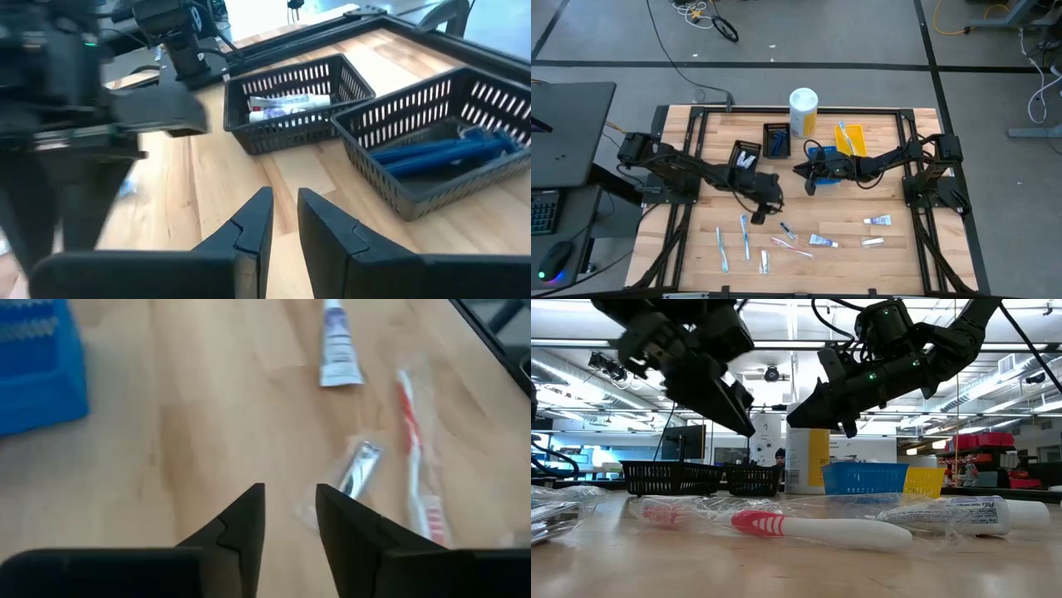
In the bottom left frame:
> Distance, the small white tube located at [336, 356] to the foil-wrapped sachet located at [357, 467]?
10.2 cm
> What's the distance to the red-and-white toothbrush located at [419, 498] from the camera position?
19.4 cm
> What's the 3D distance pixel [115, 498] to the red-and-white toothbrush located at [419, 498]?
21.3 cm
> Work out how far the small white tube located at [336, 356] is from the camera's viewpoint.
23.6 cm
